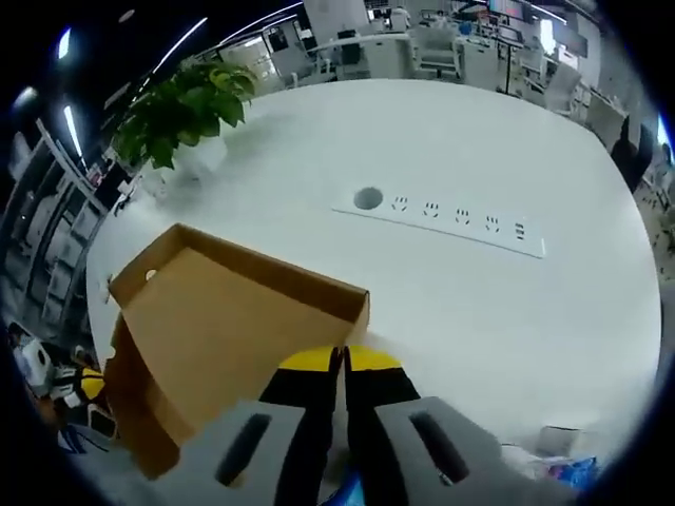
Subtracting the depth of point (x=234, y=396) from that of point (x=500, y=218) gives 106 mm.
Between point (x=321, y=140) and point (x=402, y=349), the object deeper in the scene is point (x=321, y=140).
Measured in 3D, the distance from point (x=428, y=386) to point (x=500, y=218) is 221 mm.
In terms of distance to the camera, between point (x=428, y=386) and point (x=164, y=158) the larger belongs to point (x=164, y=158).
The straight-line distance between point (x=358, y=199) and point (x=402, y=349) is 203 mm.
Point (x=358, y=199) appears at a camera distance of 304 mm.
